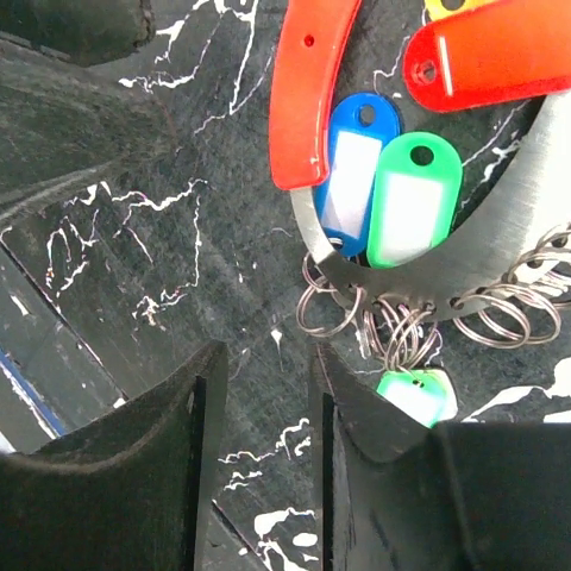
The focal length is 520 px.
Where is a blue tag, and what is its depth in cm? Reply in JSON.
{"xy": [365, 125], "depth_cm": 14.9}
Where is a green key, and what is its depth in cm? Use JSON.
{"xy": [418, 175], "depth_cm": 13.7}
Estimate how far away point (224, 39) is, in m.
0.161
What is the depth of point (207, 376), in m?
0.125
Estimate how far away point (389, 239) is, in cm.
14.9
